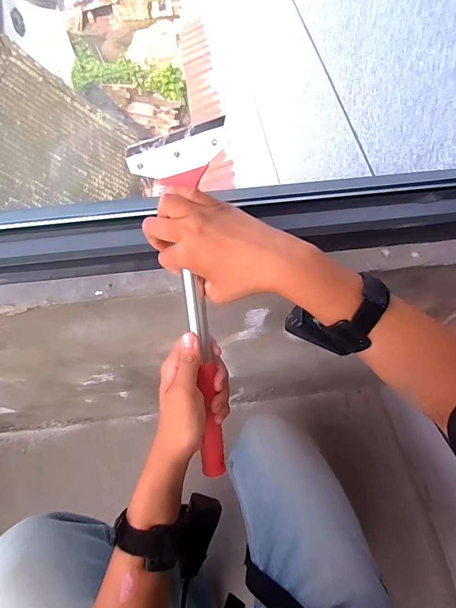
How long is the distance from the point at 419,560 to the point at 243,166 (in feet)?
6.477

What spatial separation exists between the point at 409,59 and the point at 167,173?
0.574 m

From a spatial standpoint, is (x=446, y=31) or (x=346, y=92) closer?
(x=446, y=31)

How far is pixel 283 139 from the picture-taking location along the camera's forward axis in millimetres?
1719

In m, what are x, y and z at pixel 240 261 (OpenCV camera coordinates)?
(0.010, -0.036, 0.308)

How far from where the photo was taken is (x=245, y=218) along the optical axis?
324 millimetres

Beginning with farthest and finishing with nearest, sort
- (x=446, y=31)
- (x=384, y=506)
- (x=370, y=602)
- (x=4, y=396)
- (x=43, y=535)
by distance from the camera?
(x=384, y=506)
(x=4, y=396)
(x=446, y=31)
(x=370, y=602)
(x=43, y=535)

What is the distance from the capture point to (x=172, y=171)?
339 millimetres

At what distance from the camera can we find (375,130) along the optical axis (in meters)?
0.779

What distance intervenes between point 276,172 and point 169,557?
1.625 metres

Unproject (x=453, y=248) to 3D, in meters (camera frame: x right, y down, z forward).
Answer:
(0.282, -0.069, 0.453)

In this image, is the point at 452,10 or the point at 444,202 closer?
the point at 444,202

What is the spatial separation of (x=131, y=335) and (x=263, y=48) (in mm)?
2401

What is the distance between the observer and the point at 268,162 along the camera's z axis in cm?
177.7

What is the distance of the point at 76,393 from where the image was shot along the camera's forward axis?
0.728 m

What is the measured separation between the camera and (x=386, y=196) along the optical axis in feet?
1.481

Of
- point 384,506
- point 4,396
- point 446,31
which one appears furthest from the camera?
point 384,506

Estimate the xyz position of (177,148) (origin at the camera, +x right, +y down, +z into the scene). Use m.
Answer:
(-0.047, -0.143, 0.333)

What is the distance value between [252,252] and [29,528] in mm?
418

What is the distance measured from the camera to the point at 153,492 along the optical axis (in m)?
0.319

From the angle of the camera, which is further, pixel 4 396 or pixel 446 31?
pixel 4 396

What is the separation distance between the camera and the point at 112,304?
443 millimetres

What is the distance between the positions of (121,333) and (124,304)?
0.077m
